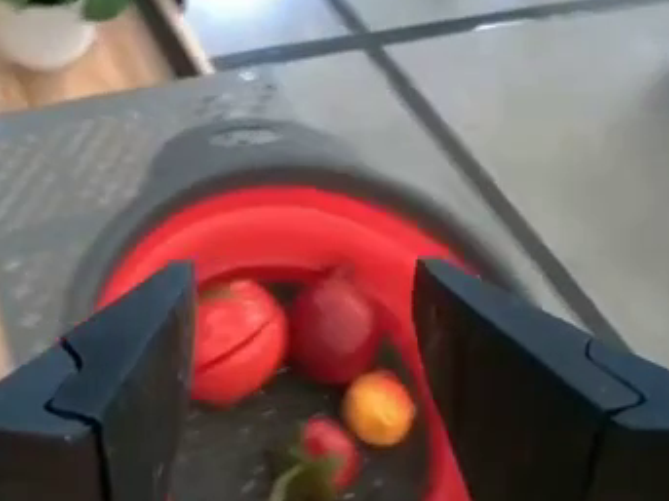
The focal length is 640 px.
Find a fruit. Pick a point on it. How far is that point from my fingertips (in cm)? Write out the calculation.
Where the fingertips would meet: at (318, 295), depth ≈ 10.9 cm
Fruit: at (244, 334), depth ≈ 26.9 cm
Forward = object depth − fingertip depth = 26.9 − 10.9 = 16.0 cm
Right of the fingertips ≈ -1.6 cm
Down from the fingertips ≈ 4.4 cm
Total distance = √(forward² + right² + down²) = √(16.0² + (-1.6)² + 4.4²) = 16.7 cm
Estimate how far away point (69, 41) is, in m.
0.561
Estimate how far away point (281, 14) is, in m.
2.076
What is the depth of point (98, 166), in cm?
36.5
